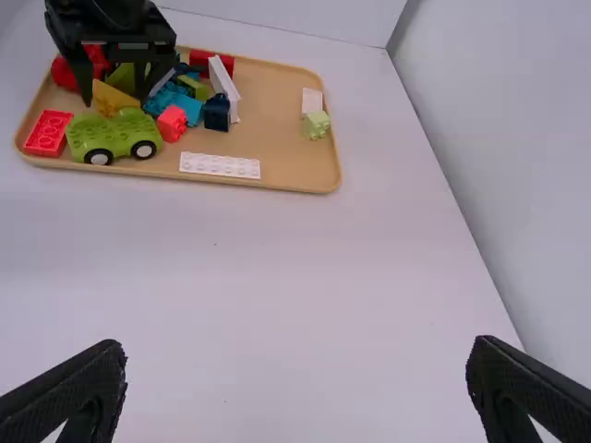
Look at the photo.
Hand placement for shoving the green car toward the gripper: right or left side of it, from the camera's view?
Options: right | left
Answer:
left
In the camera image, if the gripper moves a little to the left, is it moving toward or away from the green car?
Options: toward | away from
Answer:
toward
To slide the yellow block at pixel 109,99 toward the centre of the photo, which side of it should I push, right or left?
Options: left | right
Answer:
left
Mirror this picture across its vertical midline: is the yellow block at pixel 109,99 now left or right of centre?
Options: left | right
Answer:
right
